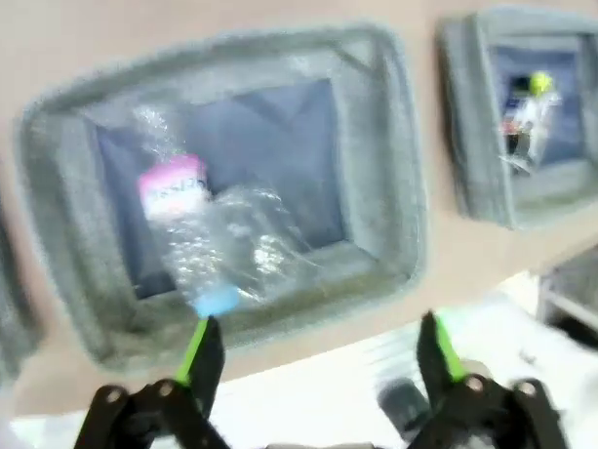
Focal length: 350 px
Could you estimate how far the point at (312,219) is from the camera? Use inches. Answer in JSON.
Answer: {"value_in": 12.7}
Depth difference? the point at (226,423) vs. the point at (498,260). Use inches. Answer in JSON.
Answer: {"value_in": 5.1}
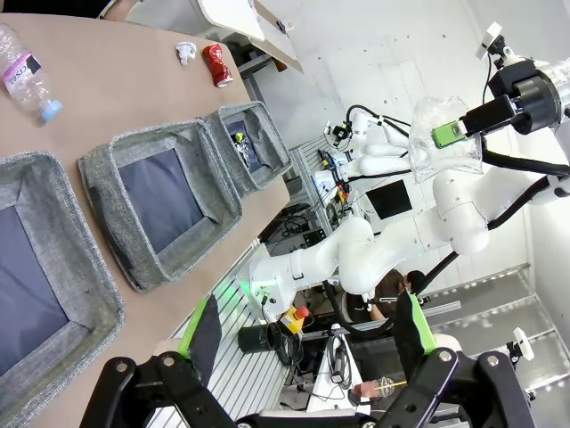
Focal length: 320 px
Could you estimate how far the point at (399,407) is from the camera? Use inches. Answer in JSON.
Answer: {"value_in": 2.9}
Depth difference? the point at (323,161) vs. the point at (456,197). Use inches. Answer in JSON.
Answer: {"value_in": 54.3}
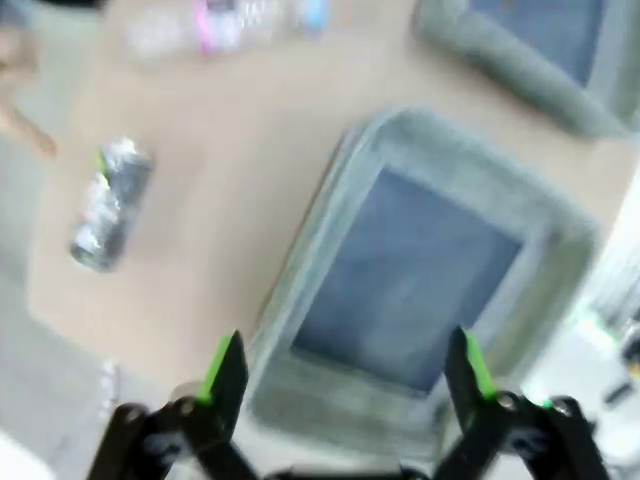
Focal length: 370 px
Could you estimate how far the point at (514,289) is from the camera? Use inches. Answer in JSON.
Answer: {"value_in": 13.0}
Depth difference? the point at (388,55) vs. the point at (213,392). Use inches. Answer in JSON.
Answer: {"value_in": 7.4}
